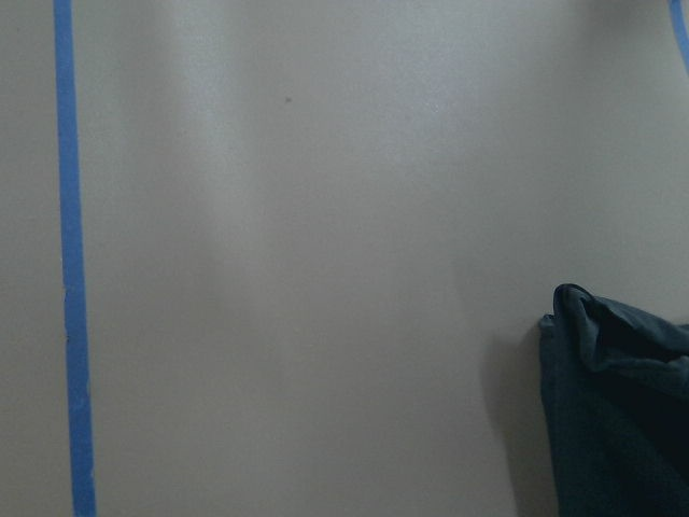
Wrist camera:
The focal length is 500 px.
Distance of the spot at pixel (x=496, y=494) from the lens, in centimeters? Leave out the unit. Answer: 25.8
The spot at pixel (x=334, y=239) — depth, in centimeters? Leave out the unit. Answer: 28.0
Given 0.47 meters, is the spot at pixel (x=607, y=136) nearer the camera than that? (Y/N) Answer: Y
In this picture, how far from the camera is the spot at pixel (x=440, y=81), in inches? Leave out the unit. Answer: 12.4
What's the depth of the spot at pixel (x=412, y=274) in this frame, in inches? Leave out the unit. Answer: 11.1
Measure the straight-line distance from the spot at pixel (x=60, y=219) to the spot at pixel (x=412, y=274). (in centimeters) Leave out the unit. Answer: 19.1
